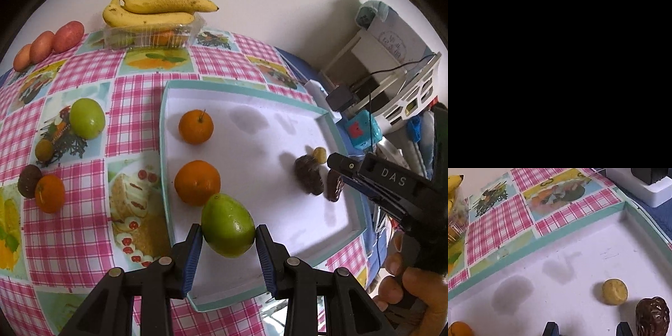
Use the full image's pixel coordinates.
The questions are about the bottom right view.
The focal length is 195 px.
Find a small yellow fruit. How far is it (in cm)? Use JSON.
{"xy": [614, 291], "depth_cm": 17.9}
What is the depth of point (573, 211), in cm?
26.1
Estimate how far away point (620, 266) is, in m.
0.21
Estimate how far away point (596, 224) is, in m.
0.23
